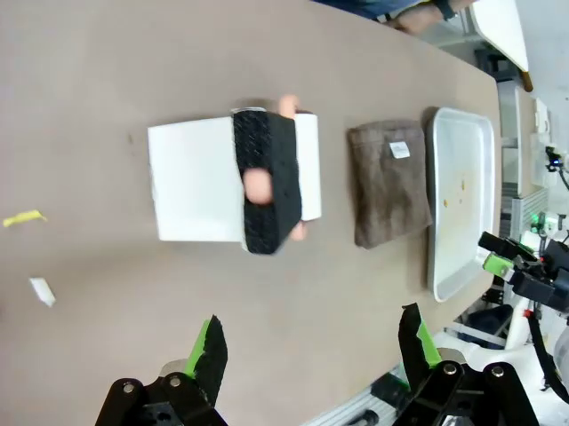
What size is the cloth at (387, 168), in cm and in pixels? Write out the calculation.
Real span ≈ 17.2 cm
Edge pixels: (384, 122), (394, 239)
Span in pixels = √((394 - 384)² + (239 - 122)²) = 117 px
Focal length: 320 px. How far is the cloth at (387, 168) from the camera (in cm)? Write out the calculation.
Depth = focal length × real span / span in pixels = 320 × 17.2 / 117 = 47.0 cm
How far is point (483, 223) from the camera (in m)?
0.685
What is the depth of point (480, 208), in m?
0.671
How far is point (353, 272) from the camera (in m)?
0.440
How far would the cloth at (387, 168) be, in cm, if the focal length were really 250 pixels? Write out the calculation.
Depth = focal length × real span / span in pixels = 250 × 17.2 / 117 = 36.8 cm
